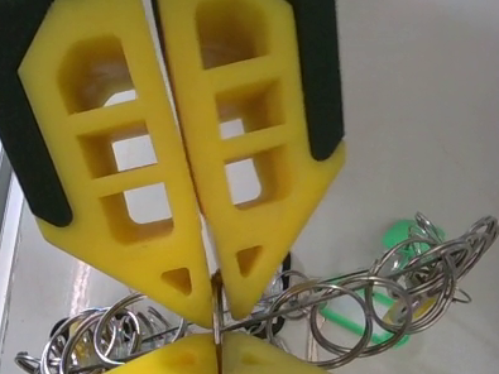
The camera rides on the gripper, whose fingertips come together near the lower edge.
<question>What distance separates the little green plastic tag at (398, 238) from the camera? In m, please. Format: JSON</question>
<answer>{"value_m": 0.247}</answer>
<question>sideways offset the little green plastic tag at (398, 238) vs gripper
In m, please. Format: JSON Count right as positive.</question>
<answer>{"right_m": 0.090}</answer>
